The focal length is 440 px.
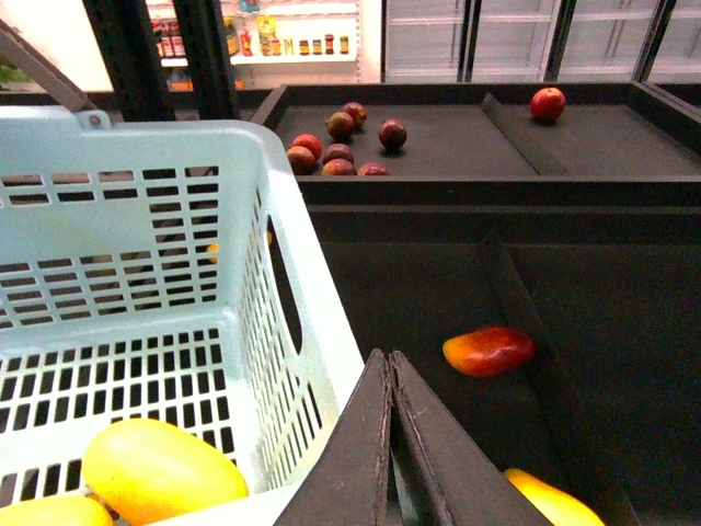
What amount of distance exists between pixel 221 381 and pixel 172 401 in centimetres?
4.2

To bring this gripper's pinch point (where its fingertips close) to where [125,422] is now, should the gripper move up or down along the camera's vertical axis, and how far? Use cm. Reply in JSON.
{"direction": "down", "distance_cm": 8.0}

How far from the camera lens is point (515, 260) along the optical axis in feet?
2.611

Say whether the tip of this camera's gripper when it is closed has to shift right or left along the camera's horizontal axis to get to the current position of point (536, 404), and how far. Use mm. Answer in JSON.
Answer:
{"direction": "right", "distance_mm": 226}

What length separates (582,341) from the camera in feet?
2.053

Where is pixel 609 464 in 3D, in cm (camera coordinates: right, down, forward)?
(26.4, 20.0, 44.1)

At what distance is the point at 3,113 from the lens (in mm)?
277

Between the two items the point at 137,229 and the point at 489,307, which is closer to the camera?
the point at 137,229

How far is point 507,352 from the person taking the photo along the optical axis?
1.870 feet

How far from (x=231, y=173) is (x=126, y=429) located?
7.52 inches

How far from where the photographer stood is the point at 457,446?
0.228 ft

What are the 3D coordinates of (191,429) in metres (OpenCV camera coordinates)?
(-0.126, 0.127, 0.343)

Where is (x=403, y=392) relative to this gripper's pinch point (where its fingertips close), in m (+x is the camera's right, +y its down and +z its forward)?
(0.002, 0.001, -0.019)

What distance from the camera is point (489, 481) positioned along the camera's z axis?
6.3cm

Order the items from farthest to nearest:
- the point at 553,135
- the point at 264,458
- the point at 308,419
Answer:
the point at 553,135
the point at 264,458
the point at 308,419

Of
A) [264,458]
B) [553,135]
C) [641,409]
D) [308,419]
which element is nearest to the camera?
[308,419]

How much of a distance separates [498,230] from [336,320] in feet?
2.215

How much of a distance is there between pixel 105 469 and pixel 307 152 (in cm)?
89.3

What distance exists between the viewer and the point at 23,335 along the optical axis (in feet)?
1.228

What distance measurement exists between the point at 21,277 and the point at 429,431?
1.254ft

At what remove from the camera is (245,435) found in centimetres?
34.3

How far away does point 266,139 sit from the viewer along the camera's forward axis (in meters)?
0.314

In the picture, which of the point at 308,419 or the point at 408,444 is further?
the point at 308,419

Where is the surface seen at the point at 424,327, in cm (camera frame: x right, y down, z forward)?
(11.1, 8.9, 66.1)

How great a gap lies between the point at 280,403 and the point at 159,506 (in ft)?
0.297

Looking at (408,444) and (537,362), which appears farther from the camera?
(537,362)

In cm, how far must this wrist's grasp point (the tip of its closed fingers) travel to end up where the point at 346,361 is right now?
10.0
